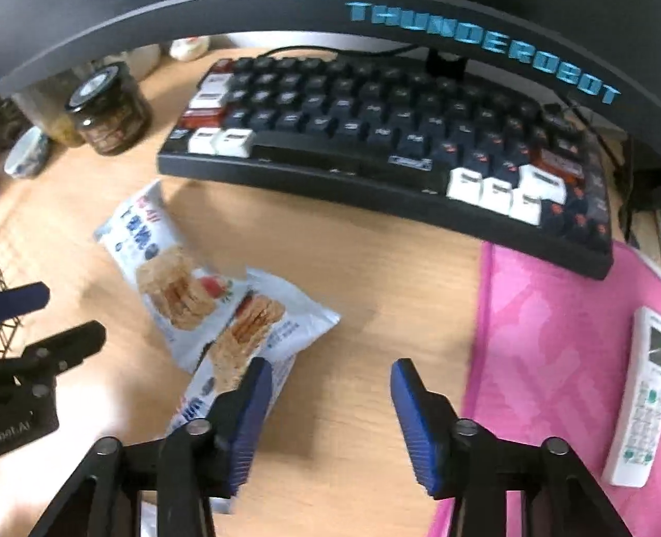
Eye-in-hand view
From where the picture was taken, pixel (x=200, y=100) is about 19.3 cm away.
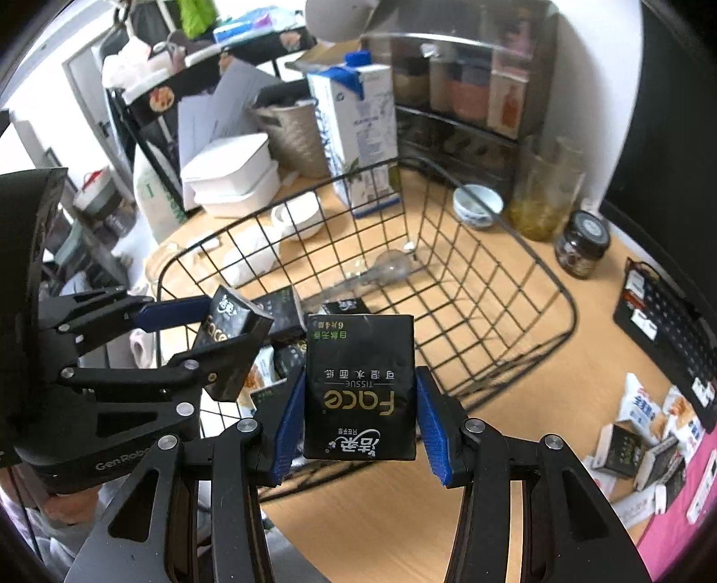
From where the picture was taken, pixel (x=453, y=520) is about 16.7 cm away.
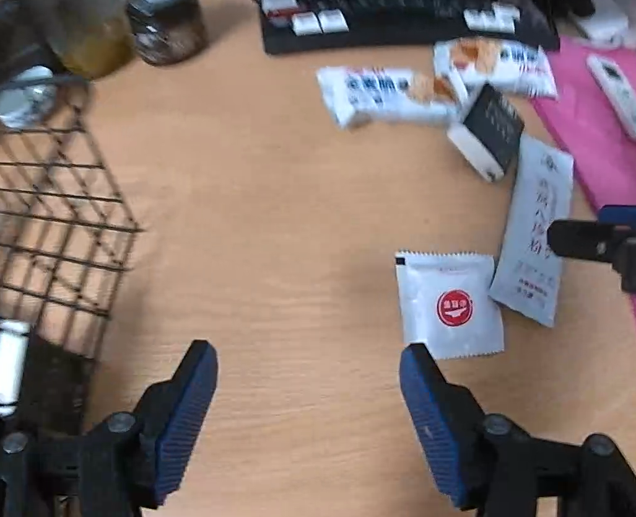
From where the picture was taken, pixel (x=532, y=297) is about 19.8 cm away.
